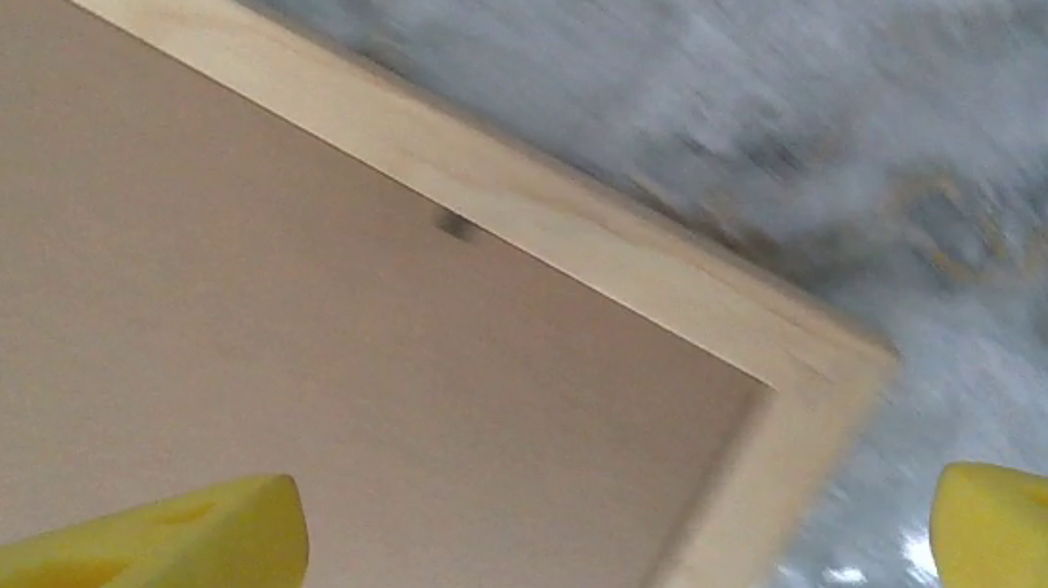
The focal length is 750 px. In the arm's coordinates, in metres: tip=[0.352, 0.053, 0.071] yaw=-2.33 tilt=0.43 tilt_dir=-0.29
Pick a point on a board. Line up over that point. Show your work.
Board: pixel (558, 424)
Spot straight below the gripper: (670, 392)
Offset right in the picture ≈ -0.023 m
Offset up in the picture ≈ -0.008 m
Picture right, in the arm's axes = (cos(yaw), sin(yaw)) = (cos(-2.33), sin(-2.33)) = (-0.688, -0.725)
Picture up, in the arm's axes = (-sin(yaw), cos(yaw)) = (0.725, -0.688)
Move = offset right × picture right + offset up × picture up = -0.023 × (-0.688, -0.725) + (-0.008) × (0.725, -0.688) = (0.010, 0.022) m
Goal = tip + move = (0.352, 0.053) + (0.010, 0.022) = (0.362, 0.075) m
Length of the move = √(0.010² + 0.022²) = 0.024 m
Lined up before moving (within 0.02 m)? 0.024 ≥ 0.02, so no
